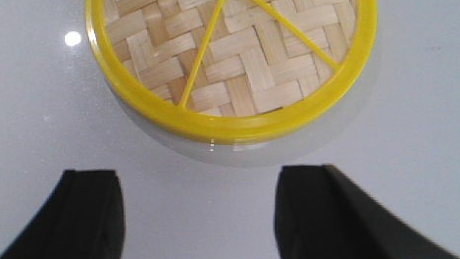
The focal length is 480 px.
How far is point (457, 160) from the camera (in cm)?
33.0
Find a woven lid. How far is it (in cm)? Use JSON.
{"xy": [230, 3], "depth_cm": 34.5}
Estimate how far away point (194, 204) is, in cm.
32.2
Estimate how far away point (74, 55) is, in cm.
37.2
